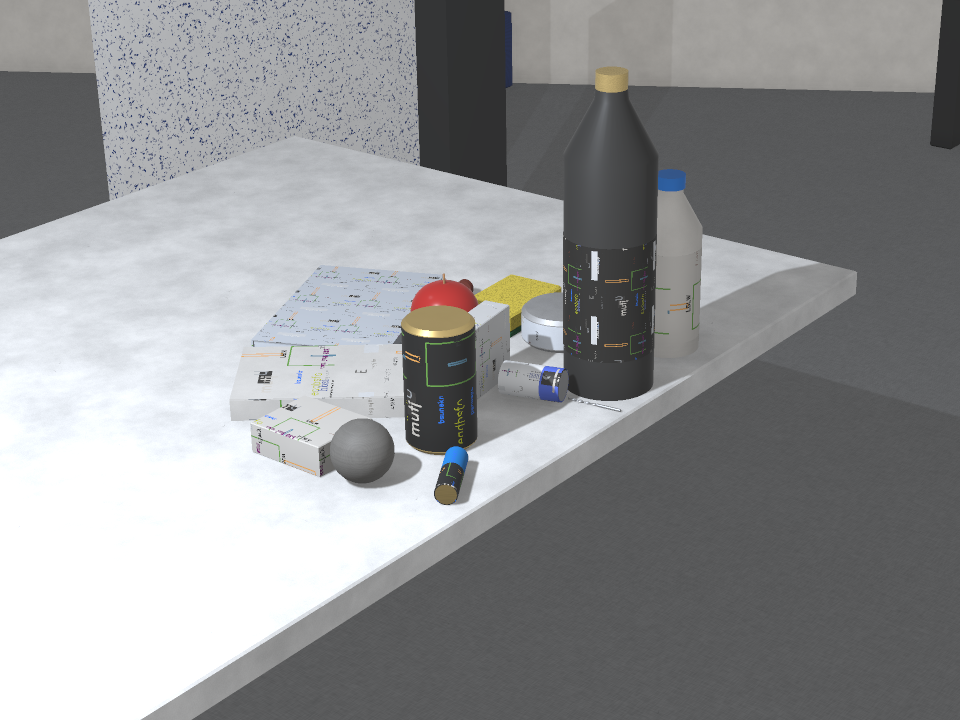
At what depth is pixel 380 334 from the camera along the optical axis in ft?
6.073

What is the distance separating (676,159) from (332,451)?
9.777 feet

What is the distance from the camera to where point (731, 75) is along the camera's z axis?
16.328 ft

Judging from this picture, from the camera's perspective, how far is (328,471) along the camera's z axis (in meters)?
1.603

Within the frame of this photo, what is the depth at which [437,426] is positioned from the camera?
161.5cm

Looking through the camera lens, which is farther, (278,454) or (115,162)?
(115,162)

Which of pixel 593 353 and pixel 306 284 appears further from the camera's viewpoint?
pixel 306 284

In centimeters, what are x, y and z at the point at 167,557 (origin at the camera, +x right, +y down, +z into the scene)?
(-25.5, 16.1, 147.5)

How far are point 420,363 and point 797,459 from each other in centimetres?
151.0

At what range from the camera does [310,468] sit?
1600mm

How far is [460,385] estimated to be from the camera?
5.267 ft

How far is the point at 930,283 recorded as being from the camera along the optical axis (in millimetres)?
3667

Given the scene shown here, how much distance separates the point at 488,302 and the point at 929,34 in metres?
3.411

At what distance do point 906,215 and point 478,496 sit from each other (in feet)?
8.819

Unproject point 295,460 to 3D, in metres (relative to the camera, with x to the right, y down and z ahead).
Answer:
(-0.164, 0.089, 1.609)

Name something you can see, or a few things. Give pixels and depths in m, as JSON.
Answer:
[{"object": "battery", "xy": [533, 381], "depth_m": 1.715}, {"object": "box", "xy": [300, 434], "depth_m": 1.607}]

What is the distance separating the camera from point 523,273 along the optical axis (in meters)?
2.032

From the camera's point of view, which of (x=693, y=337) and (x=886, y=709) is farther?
(x=886, y=709)
